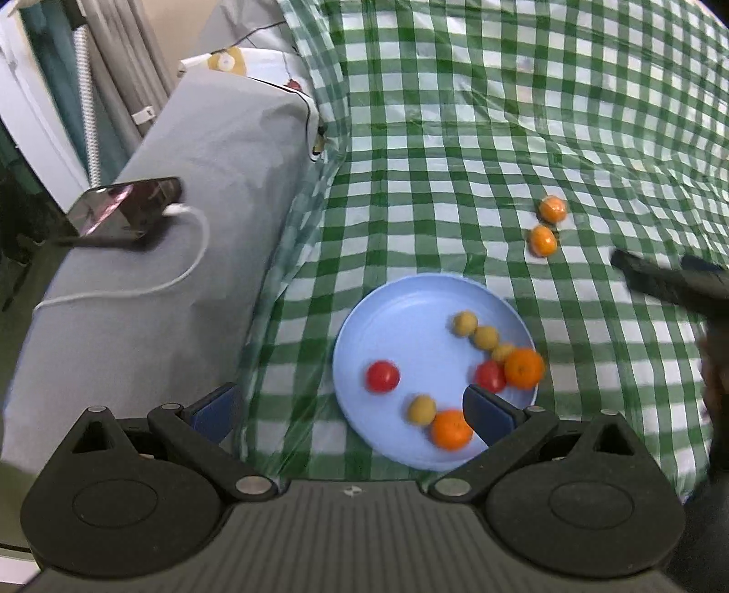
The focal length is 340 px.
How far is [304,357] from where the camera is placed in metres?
0.325

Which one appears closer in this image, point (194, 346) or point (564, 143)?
point (194, 346)

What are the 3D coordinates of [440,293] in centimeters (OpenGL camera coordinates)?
(9.1, 1.2, -35.3)

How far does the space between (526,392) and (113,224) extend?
402 millimetres

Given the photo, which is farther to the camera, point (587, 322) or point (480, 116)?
point (480, 116)

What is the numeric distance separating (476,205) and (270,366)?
337 millimetres

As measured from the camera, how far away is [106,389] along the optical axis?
0.606 ft

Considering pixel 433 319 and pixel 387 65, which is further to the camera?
pixel 387 65

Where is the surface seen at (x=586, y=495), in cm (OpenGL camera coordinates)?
(4.5, -3.8, -4.7)

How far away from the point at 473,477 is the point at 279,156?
40.3 centimetres

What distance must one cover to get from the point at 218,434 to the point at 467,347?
270mm

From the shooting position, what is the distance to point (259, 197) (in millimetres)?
342

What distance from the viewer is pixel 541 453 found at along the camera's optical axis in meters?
0.077

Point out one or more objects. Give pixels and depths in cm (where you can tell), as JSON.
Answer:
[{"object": "light blue plate", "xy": [410, 310], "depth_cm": 34.9}, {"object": "checked cloth", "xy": [501, 114], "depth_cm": 47.7}, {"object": "phone", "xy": [123, 212], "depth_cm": 23.9}, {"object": "white charging cable", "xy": [206, 232]}]

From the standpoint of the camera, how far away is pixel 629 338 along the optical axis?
308 mm

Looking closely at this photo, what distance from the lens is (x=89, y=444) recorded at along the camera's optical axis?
6.7 centimetres

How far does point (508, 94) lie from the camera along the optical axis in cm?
45.7

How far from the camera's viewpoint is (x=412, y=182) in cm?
46.7
